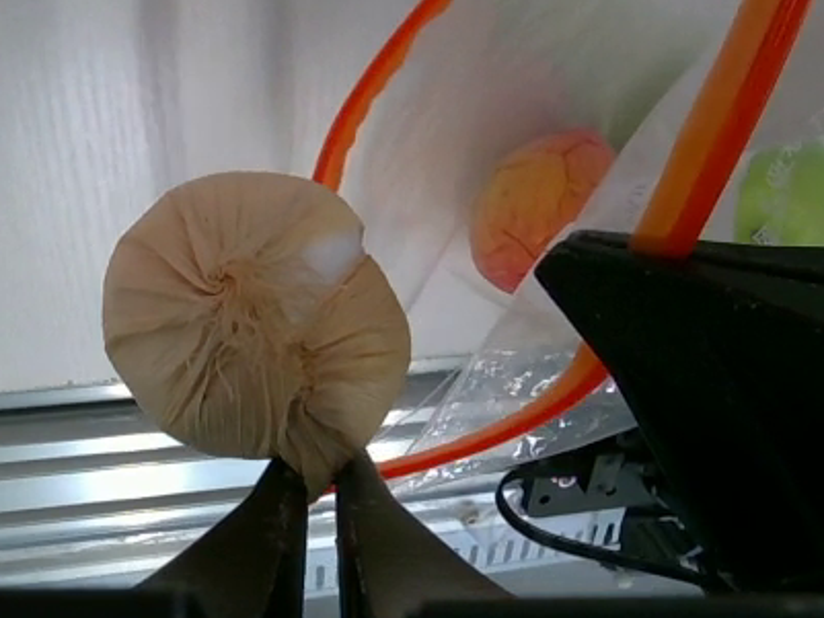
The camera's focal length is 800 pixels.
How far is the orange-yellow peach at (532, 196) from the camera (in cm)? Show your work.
Real size: about 6.9 cm
Edge pixels: (475, 264), (588, 131)
Size in pixels = sqrt((588 - 475)^2 + (264 - 131)^2) = 175 px
Distance = focal length * real size / size in pixels = 800 * 6.9 / 175 = 31.5 cm
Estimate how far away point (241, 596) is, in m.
0.07
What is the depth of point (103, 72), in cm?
27.8
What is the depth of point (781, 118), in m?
0.33
